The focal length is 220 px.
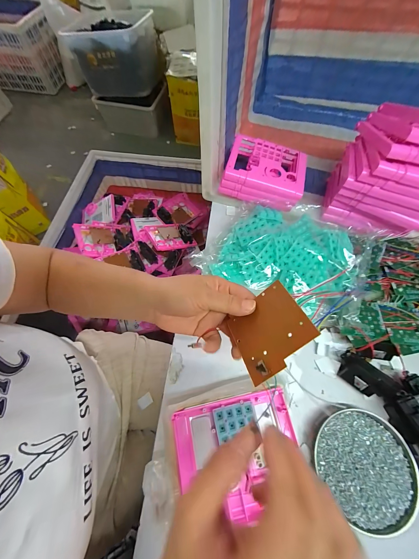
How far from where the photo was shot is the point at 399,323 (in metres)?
0.366

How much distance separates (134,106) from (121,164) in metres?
0.815

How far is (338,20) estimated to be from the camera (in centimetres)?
49.8

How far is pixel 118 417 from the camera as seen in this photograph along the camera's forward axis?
362mm

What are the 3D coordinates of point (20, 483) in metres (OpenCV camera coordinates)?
(-0.149, 0.161, 0.173)

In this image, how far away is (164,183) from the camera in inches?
41.94

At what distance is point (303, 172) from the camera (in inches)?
17.67

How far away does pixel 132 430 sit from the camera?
0.443 m

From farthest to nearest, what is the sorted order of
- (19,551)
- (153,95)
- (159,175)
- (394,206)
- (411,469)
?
(153,95), (159,175), (394,206), (411,469), (19,551)

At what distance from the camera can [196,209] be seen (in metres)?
0.977

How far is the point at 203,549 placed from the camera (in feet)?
0.386

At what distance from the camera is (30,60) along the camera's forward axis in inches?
68.40

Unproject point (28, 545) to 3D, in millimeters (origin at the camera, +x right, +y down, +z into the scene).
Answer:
(-136, 199, 165)

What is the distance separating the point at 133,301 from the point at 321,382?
334 mm

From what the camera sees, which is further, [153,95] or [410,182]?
[153,95]

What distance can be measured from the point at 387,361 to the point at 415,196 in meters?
0.280

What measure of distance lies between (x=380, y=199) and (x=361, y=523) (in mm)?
476

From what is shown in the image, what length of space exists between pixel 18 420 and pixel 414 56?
96.3 centimetres

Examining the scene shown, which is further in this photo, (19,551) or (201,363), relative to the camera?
(201,363)

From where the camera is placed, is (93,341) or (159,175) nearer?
(93,341)

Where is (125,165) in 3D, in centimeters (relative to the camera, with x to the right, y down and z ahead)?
(-38.2, -51.5, 99.5)

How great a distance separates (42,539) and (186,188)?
3.636 ft

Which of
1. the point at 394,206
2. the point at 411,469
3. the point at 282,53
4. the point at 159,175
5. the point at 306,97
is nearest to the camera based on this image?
the point at 411,469
